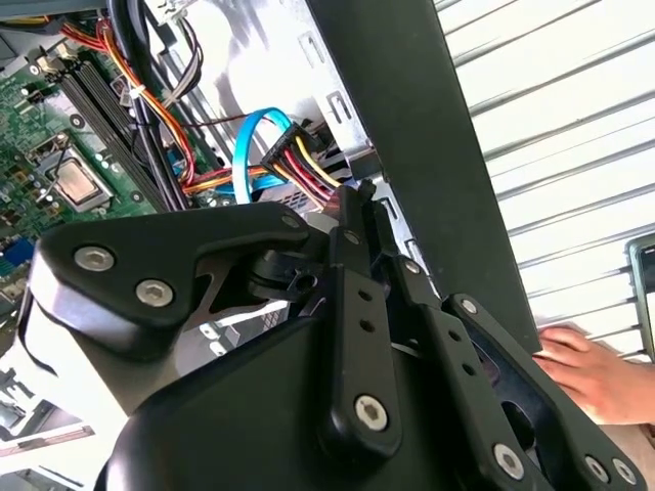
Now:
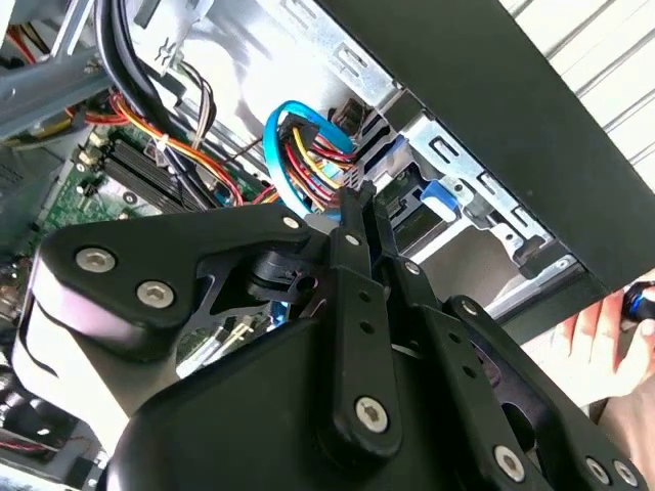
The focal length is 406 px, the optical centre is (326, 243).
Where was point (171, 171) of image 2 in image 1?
[132, 115]
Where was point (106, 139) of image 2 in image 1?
[75, 56]
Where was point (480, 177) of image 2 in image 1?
[407, 241]
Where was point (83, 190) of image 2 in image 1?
[28, 94]
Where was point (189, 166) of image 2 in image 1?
[154, 120]
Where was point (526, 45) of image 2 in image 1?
[477, 156]
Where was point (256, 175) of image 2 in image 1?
[214, 149]
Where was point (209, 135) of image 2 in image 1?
[184, 97]
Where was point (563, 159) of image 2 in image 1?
[474, 252]
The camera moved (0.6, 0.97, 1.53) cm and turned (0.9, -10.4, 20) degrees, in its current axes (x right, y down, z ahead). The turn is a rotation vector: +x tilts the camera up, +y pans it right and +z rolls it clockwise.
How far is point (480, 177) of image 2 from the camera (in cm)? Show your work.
Same point in image 1: (407, 241)
Lens distortion: small
With the camera's turn undone = (407, 241) rotated by (-0.9, 10.4, -20) degrees = (481, 205)
Parallax in y = 205 - 177 = 28 px
Pixels from centre = 205 - 243 = -38 px
Depth = (focal length · move down - pixels from centre · move ahead) / parallax = (406 · 0.97 - (-38) · 1.53) / 28 = (393.82 - (-58.14)) / 28 = 451.96 / 28 = 16.1 cm
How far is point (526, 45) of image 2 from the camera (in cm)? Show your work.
Same point in image 1: (477, 156)
Lens distortion: small
With the camera's turn undone = (477, 156) rotated by (-0.9, 10.4, -20) degrees = (523, 92)
Parallax in y = 92 - 45 = 47 px
Pixels from centre = 92 - 243 = -151 px
Depth = (focal length · move down - pixels from centre · move ahead) / parallax = (406 · 0.97 - (-151) · 1.53) / 47 = (393.82 - (-231.03)) / 47 = 624.85 / 47 = 13.3 cm
